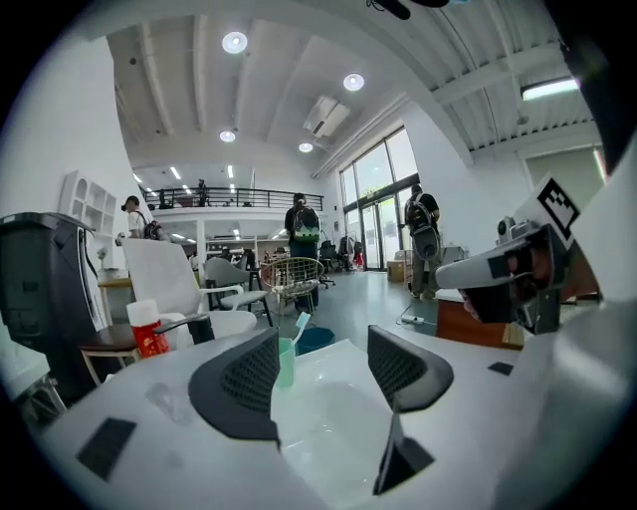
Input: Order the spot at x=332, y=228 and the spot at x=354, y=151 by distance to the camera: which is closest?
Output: the spot at x=354, y=151
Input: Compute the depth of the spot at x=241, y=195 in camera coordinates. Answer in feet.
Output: around 18.1 feet
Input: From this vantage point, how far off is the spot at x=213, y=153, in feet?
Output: around 14.8 feet
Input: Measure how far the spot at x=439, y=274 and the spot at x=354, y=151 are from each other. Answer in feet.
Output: around 20.4 feet
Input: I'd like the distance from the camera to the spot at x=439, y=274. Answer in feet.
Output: around 0.4 feet
